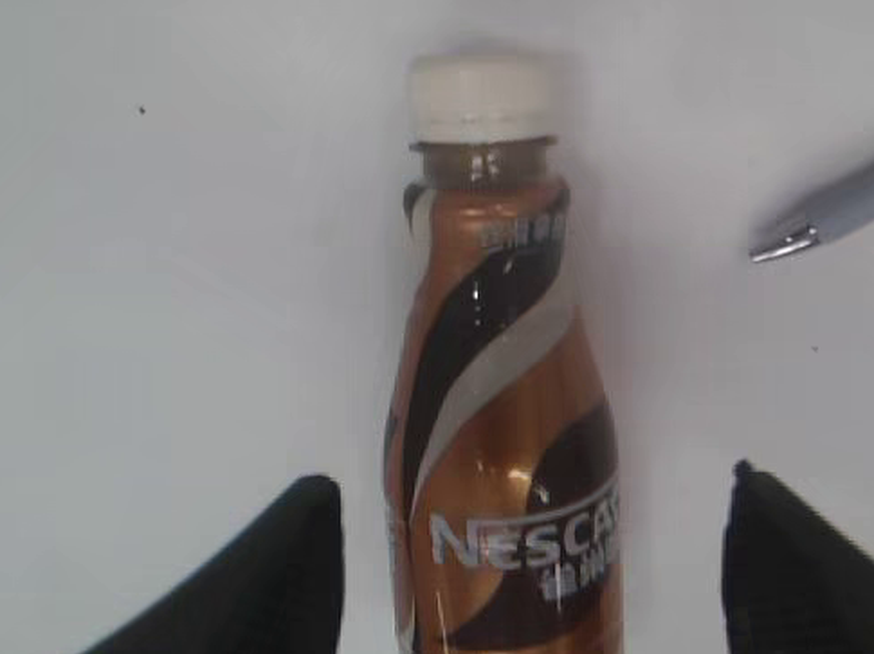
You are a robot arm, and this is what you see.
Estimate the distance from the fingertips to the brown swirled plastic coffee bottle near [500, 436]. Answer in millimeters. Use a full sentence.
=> The gap from the gripper tips to the brown swirled plastic coffee bottle near [500, 436] is around 72 mm.
